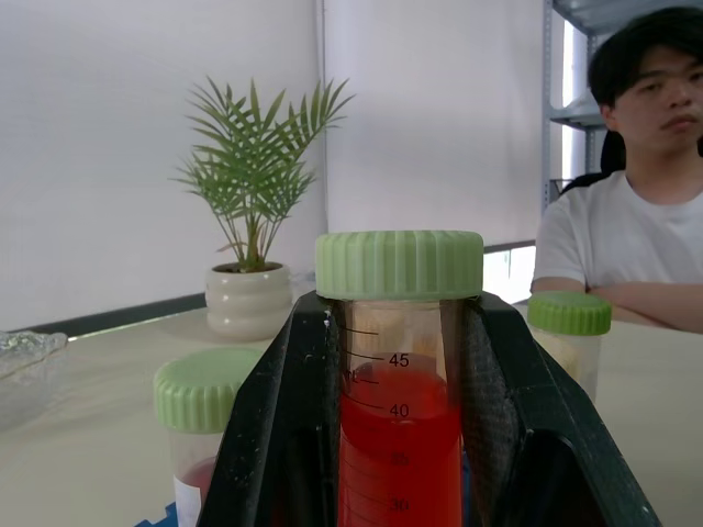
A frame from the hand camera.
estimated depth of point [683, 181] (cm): 79
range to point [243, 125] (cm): 44
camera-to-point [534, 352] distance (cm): 7
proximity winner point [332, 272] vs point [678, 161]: point [332, 272]
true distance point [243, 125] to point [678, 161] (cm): 80
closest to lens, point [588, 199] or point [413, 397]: point [413, 397]
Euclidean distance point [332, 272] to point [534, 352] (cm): 4
